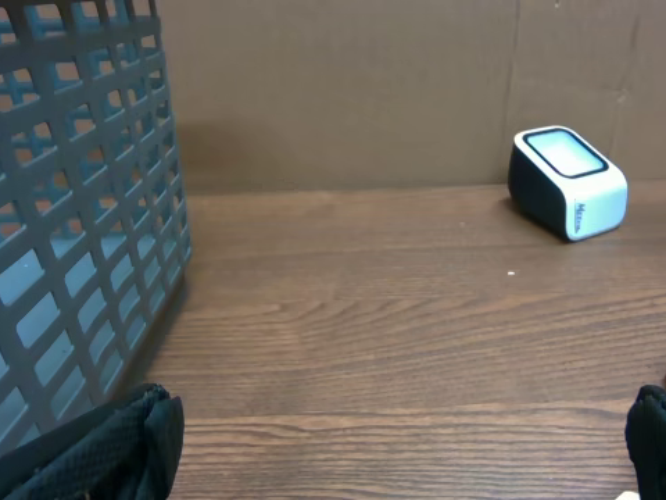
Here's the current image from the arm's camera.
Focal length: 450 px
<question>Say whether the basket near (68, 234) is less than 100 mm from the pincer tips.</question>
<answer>No.</answer>
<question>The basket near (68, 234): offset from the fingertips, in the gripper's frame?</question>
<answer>Left by 164 mm / down by 21 mm / forward by 138 mm.</answer>
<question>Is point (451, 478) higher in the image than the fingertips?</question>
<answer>No.</answer>
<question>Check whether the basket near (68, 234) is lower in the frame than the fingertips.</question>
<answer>No.</answer>
